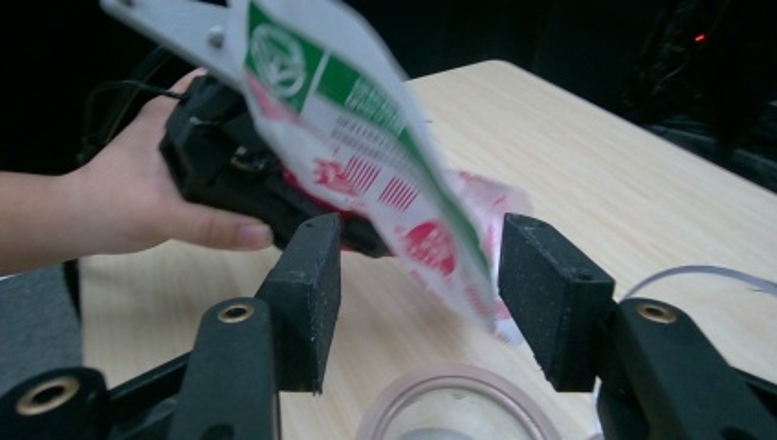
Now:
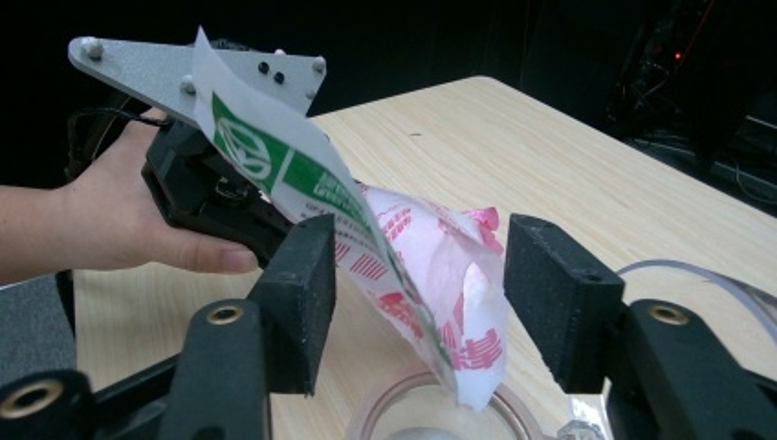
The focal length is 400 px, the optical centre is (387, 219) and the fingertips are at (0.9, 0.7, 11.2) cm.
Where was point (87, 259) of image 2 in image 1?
[99, 238]
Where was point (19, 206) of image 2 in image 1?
[31, 187]
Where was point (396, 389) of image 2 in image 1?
[409, 394]
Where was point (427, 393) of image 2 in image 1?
[441, 396]
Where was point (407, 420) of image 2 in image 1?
[420, 421]
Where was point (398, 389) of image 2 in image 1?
[411, 393]
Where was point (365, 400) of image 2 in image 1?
[376, 405]
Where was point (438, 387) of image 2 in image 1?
[452, 390]
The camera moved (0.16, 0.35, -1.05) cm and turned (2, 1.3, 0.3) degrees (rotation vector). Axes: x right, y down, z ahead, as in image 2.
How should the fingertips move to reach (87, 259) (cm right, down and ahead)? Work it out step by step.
Match in image 1: (99, 238)
Lens distortion: small
With the camera's turn undone = (99, 238) rotated by (-2, -1.3, -0.3) degrees = (84, 254)
Disparity in y = 254 - 259 = -5 px, too small to triangulate
Depth: about 21.5 cm
Right of the camera: about -16.4 cm
Down from the camera: about 2.2 cm
From the fingertips = (right, down, depth) - fingertips = (-16.4, 2.2, 21.5) - (0.9, 0.7, 11.2) = (-17.3, 1.5, 10.3) cm
Between the fingers? no
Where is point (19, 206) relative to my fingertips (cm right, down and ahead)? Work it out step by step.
Match in image 1: (31, 187)
Lens distortion: small
With the camera's turn undone = (31, 187) rotated by (-2, -1.3, -0.3) degrees = (15, 202)
Disparity in x = 15 - 19 = -4 px, too small to triangulate
Depth: about 21.5 cm
Right of the camera: about -20.0 cm
Down from the camera: about -0.7 cm
From the fingertips = (right, down, depth) - fingertips = (-20.0, -0.7, 21.5) - (0.9, 0.7, 11.2) = (-20.9, -1.4, 10.3) cm
Between the fingers? no
